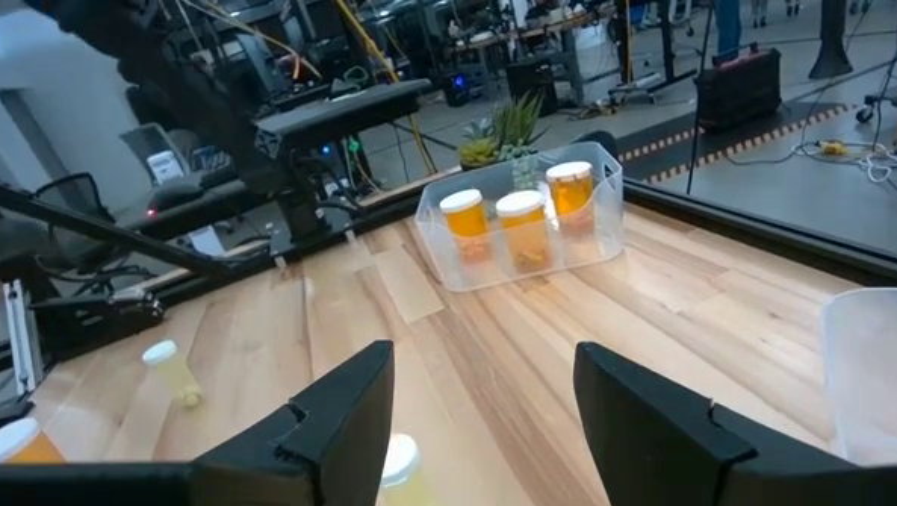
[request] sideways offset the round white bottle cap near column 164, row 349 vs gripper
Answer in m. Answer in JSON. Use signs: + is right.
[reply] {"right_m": -0.255}
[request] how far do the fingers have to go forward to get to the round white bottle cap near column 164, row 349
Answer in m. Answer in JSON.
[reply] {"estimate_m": 0.277}
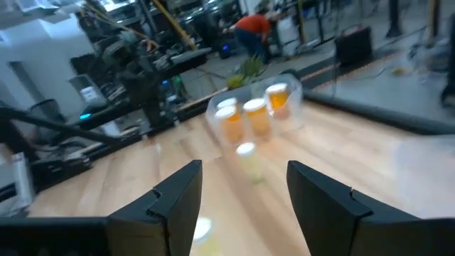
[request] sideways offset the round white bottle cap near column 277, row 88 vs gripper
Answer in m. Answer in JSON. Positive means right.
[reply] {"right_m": 0.105}
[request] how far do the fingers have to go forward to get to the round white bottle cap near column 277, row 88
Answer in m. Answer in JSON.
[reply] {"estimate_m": 0.420}
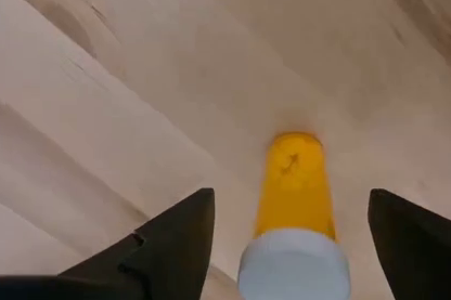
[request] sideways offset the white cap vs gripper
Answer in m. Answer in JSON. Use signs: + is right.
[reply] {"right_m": -0.004}
